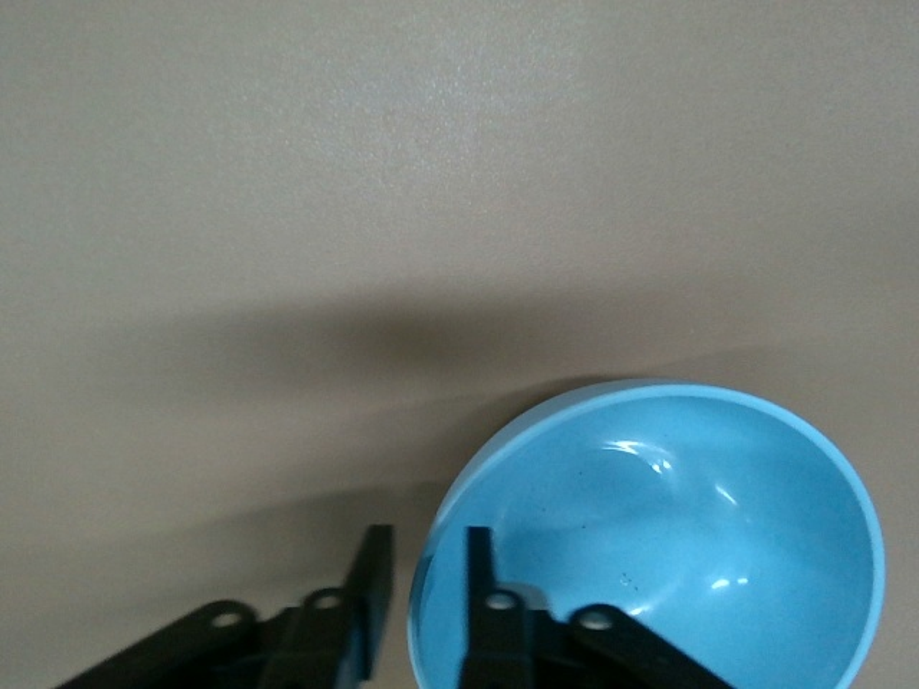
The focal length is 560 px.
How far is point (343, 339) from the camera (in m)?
0.18
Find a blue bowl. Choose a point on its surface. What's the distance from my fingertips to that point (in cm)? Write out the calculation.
Where the fingertips would meet: pixel (429, 561), depth ≈ 16.4 cm
Blue bowl: pixel (687, 505), depth ≈ 18.0 cm
Ahead = object depth - fingertip depth = 18.0 - 16.4 = 1.6 cm
Right of the fingertips ≈ 8.3 cm
Down from the fingertips ≈ -1.2 cm
Distance = sqrt(ahead^2 + right^2 + down^2) = sqrt(1.6^2 + 8.3^2 + (-1.2)^2) = 8.5 cm
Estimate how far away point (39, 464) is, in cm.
18.0
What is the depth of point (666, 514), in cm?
18.1
